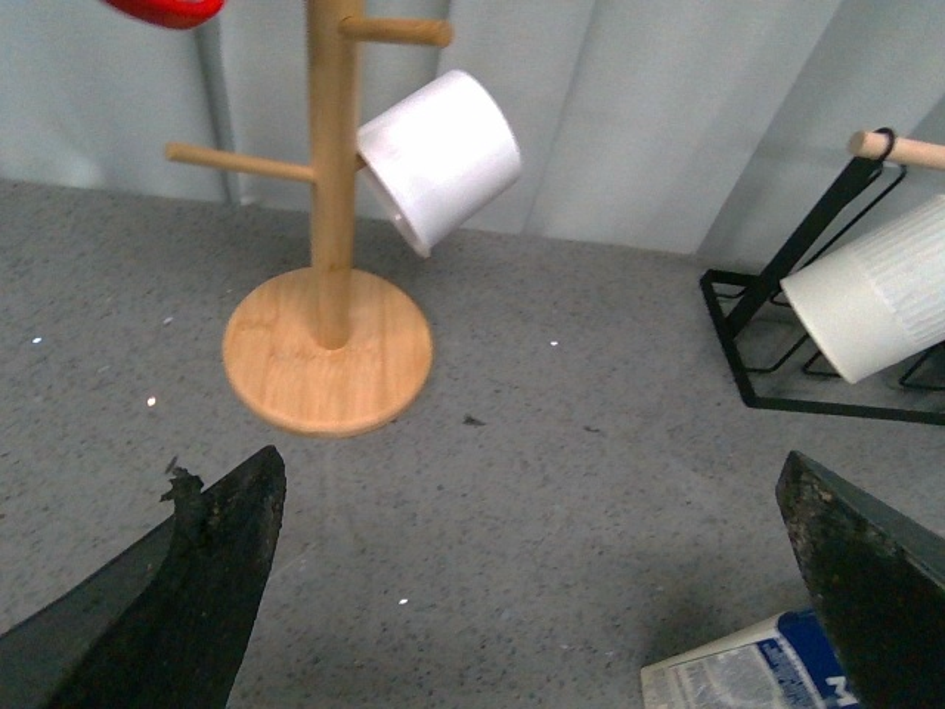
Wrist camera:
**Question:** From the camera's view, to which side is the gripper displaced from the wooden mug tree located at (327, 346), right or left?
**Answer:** right

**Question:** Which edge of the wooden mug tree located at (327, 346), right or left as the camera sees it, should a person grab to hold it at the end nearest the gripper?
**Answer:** right

